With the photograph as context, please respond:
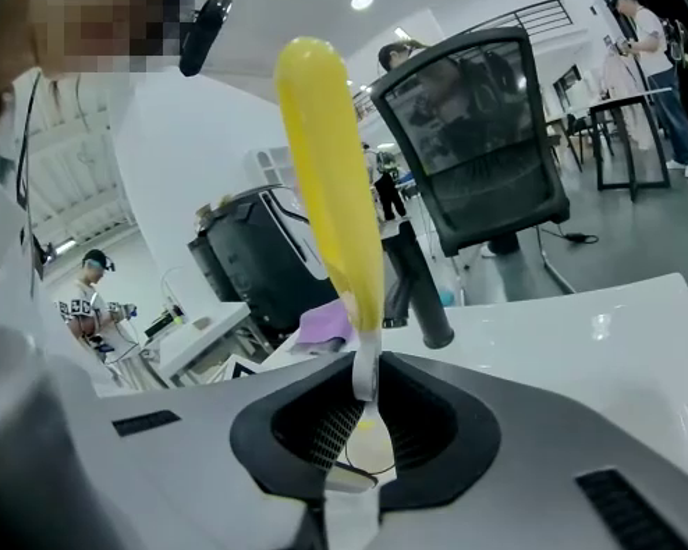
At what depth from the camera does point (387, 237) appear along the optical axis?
0.217 m

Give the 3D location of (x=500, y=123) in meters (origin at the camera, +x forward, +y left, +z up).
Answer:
(0.403, -0.439, 0.429)

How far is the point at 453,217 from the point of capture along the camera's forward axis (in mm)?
619

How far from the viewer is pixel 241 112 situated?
2425mm

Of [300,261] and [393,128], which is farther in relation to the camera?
[300,261]

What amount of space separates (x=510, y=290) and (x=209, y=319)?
1.712m

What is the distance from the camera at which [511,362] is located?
0.601 feet

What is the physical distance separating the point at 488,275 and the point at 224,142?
10.340 ft

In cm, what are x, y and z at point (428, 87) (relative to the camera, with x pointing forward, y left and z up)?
(39.2, -20.7, 49.1)

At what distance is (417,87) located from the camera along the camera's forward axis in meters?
0.401

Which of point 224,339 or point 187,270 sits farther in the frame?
point 187,270

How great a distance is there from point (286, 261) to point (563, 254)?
65.93 inches

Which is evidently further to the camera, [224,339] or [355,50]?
[355,50]

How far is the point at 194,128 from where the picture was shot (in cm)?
195.3

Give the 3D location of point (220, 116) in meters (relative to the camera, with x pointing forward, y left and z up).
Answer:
(2.201, 1.741, 2.036)

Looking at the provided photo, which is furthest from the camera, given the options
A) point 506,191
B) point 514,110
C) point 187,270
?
point 187,270

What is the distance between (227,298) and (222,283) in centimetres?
13.6

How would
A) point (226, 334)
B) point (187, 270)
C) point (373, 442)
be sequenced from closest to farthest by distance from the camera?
point (373, 442)
point (226, 334)
point (187, 270)

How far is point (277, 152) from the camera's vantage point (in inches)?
105.00

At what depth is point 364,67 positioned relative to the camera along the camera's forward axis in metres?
4.066

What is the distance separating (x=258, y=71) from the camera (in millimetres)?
4154

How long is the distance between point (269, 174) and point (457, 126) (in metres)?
2.621

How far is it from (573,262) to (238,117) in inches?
151.03
